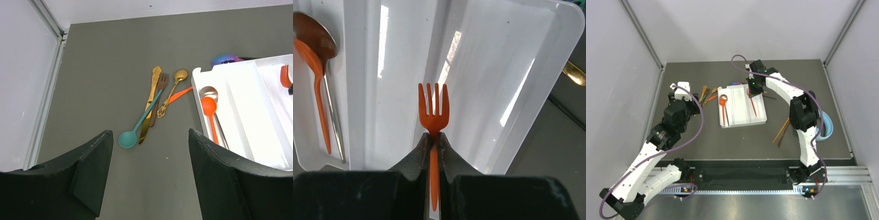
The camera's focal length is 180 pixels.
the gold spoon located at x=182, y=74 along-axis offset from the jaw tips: 309 mm
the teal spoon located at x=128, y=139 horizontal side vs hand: left
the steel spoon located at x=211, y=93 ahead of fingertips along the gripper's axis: 228 mm
